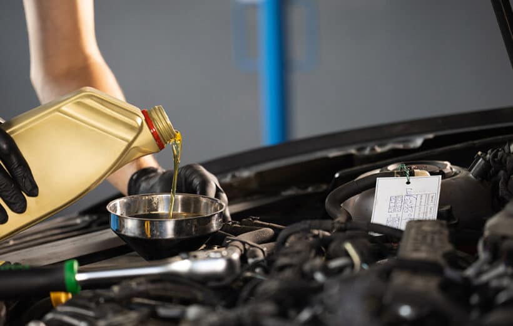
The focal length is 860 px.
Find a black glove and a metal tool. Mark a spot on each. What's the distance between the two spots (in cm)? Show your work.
Black glove: at (183, 183), depth: about 119.2 cm
Metal tool: at (162, 229), depth: about 93.9 cm
Difference across the image: about 4.4 cm
Depth difference = 119.2 - 93.9 = 25.3 cm
Distance = sqrt(difference across the image^2 + depth difference^2) = sqrt(4.4^2 + 25.3^2) = 25.7 cm
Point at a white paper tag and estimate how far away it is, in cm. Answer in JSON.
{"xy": [405, 200], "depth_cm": 101.0}
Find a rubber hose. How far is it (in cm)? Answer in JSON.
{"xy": [350, 193], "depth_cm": 102.9}
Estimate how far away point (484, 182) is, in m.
1.034
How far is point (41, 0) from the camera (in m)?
1.532
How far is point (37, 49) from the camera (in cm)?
159.1
